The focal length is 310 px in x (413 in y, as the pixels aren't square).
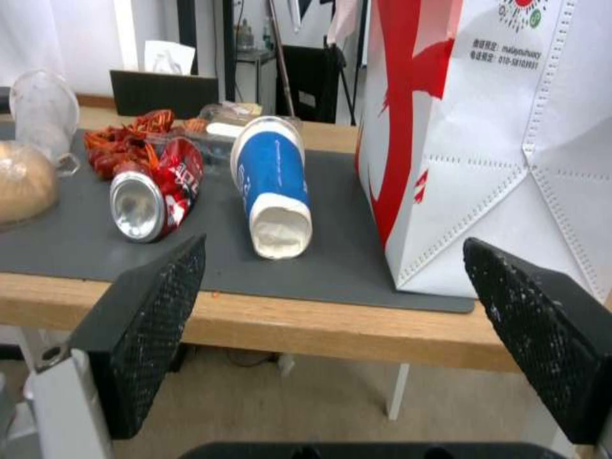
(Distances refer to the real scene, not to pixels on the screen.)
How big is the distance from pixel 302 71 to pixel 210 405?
6.768 feet

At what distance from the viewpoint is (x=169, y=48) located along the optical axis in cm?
74.9

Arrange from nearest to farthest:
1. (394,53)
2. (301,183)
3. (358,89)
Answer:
(394,53) → (301,183) → (358,89)

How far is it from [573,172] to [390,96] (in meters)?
0.154

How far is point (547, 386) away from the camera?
0.078m

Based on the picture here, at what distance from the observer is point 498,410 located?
1.229 m

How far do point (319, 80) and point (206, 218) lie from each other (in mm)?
2269

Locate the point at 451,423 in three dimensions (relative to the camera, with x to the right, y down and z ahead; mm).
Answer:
(566, 564, 1170)

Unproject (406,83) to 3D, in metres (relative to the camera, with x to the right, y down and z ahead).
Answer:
(0.086, -0.093, 0.259)

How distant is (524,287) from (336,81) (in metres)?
2.423

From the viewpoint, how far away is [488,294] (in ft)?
0.335

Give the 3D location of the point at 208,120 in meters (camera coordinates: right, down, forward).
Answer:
(-0.192, -0.160, 0.603)

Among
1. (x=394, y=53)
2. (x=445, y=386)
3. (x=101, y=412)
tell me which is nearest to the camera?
(x=101, y=412)

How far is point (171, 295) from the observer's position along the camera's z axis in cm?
9.1

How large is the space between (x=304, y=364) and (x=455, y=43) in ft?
4.015

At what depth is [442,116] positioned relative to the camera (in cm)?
22.7

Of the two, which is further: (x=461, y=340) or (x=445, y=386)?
(x=445, y=386)

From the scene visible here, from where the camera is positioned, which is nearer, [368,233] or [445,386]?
[368,233]

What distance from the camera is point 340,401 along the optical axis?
3.928ft

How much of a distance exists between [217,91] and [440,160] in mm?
648

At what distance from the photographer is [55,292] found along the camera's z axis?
25.3 centimetres

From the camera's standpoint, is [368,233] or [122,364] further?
[368,233]

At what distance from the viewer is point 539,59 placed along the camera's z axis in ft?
0.718
